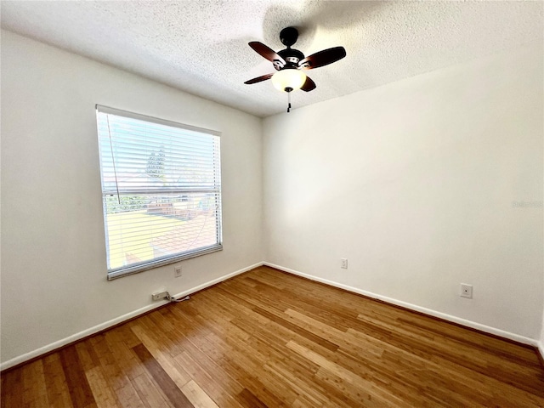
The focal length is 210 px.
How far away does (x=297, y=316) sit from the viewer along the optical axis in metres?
2.17

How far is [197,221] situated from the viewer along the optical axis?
272 centimetres

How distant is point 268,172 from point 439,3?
8.29 ft

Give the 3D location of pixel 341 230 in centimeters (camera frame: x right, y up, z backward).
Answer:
(90, -35, -271)

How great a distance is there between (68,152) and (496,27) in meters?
3.41

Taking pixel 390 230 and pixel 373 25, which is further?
pixel 390 230

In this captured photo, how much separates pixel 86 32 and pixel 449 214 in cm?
338

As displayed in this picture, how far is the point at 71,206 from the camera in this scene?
178cm

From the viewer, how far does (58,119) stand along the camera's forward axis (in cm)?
170

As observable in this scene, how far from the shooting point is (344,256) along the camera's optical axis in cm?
270

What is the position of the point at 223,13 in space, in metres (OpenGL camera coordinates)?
(-0.31, 1.24, -1.35)

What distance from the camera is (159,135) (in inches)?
90.2

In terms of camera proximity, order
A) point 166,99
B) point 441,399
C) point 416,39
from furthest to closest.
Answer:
point 166,99, point 416,39, point 441,399

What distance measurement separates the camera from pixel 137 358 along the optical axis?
164cm

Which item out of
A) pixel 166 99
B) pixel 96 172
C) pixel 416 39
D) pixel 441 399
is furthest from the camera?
pixel 166 99

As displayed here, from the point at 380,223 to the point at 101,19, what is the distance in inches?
117

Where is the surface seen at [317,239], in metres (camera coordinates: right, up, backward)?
(0.64, -0.50, -2.95)

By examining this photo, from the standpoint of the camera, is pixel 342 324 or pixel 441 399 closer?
pixel 441 399

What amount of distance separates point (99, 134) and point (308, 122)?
2374mm

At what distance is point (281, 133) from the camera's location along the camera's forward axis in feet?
10.6

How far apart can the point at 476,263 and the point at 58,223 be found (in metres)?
3.65

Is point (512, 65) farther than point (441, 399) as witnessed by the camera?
Yes

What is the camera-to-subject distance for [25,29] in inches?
58.2
